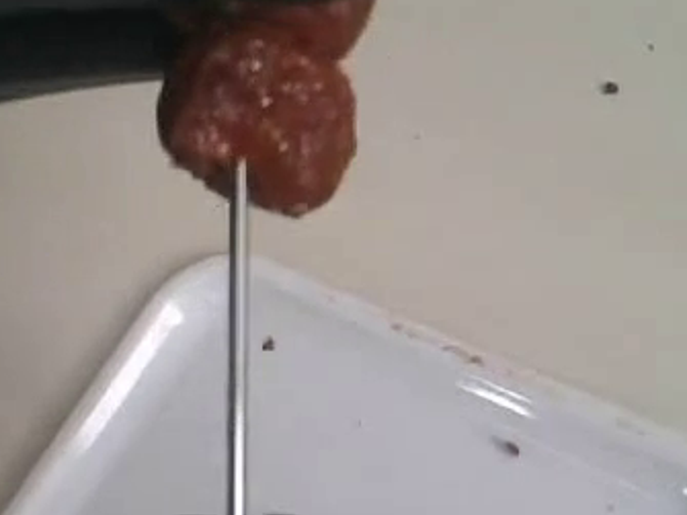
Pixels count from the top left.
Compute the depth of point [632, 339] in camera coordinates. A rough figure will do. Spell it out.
twenty-seven centimetres
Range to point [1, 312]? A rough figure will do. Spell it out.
thirty-six centimetres
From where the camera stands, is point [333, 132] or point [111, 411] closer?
point [333, 132]
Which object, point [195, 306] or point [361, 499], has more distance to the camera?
point [195, 306]
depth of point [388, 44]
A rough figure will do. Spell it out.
thirty-five centimetres
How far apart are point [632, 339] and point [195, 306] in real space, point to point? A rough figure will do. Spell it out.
thirteen centimetres
